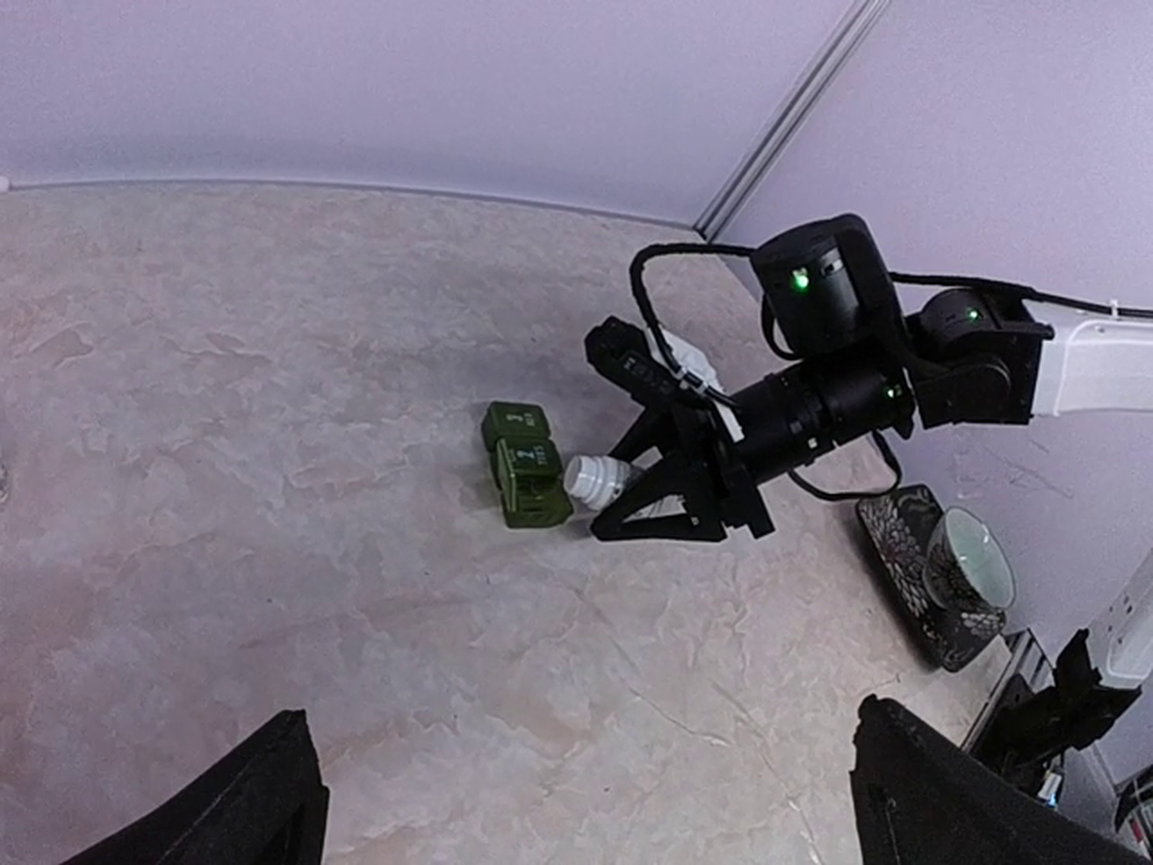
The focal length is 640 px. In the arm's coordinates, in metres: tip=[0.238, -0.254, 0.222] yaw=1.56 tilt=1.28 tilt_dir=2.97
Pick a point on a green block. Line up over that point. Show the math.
Green block: pixel (507, 418)
Spot straight below the gripper: (358, 855)
Error right in the picture: about 0.046 m
Error up in the picture: about 0.273 m
Picture right, in the arm's axes = (cos(yaw), sin(yaw)) = (cos(1.56), sin(1.56)) = (0.011, 1.000)
Picture up, in the arm's axes = (-sin(yaw), cos(yaw)) = (-1.000, 0.011)
Move = error right * picture right + error up * picture up = 0.046 * (0.011, 1.000) + 0.273 * (-1.000, 0.011) = (-0.272, 0.049) m
New position = tip + move = (0.238, -0.254) + (-0.272, 0.049) = (-0.034, -0.205) m
Distance to move = sqrt((-0.272)^2 + 0.049^2) = 0.276 m
Lined up already (within 0.02 m)? 0.276 >= 0.02, so no
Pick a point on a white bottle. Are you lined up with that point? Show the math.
White bottle: pixel (595, 478)
Spot straight below the gripper: (358, 855)
Error right in the picture: about 0.095 m
Error up in the picture: about 0.217 m
Picture right, in the arm's axes = (cos(yaw), sin(yaw)) = (cos(1.56), sin(1.56)) = (0.011, 1.000)
Picture up, in the arm's axes = (-sin(yaw), cos(yaw)) = (-1.000, 0.011)
Move = error right * picture right + error up * picture up = 0.095 * (0.011, 1.000) + 0.217 * (-1.000, 0.011) = (-0.216, 0.097) m
New position = tip + move = (0.238, -0.254) + (-0.216, 0.097) = (0.022, -0.157) m
Distance to move = sqrt((-0.216)^2 + 0.097^2) = 0.237 m
Lined up (within 0.02 m)? 0.237 >= 0.02, so no
